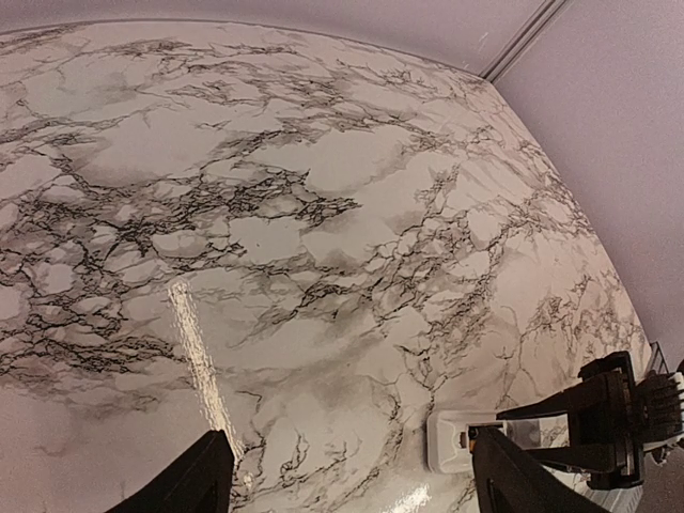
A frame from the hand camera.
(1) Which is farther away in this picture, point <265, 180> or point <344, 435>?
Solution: point <265, 180>
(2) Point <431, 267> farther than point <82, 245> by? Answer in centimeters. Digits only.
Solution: 13.5
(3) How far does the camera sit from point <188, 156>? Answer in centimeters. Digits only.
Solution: 27.0
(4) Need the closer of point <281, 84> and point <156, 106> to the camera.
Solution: point <156, 106>
